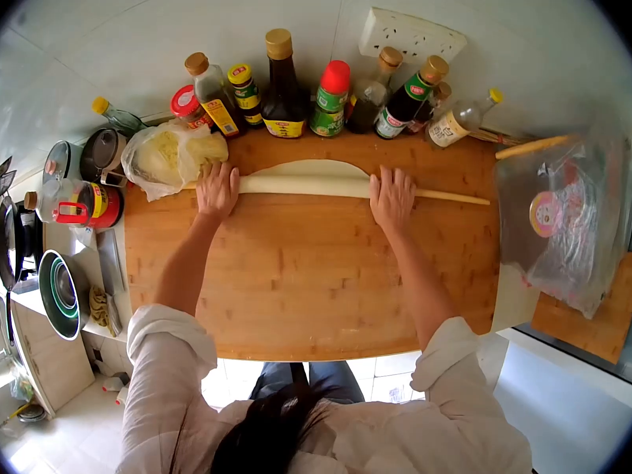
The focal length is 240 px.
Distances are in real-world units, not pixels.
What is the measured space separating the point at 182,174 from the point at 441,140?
0.546 metres

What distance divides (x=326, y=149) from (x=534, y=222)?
49.9cm

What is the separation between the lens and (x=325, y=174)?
489 millimetres

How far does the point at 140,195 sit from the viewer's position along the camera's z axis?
464 mm

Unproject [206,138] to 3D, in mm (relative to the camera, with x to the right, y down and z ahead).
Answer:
(-218, -198, 421)

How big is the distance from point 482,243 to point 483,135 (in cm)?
28.9

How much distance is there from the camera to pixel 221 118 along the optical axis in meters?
0.373

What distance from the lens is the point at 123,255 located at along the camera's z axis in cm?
47.0

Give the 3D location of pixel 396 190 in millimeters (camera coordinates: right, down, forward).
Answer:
(157, -91, 449)

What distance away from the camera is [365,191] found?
1.615ft

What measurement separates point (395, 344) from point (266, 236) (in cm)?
37.6

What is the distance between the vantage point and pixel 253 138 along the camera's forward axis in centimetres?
48.8

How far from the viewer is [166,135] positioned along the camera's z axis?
1.343 ft

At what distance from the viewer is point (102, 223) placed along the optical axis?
1.352ft

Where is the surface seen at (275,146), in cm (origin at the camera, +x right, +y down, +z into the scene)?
(-8.5, -19.4, 49.0)

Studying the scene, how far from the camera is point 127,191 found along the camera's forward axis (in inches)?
18.50

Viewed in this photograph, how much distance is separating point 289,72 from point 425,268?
1.235 ft
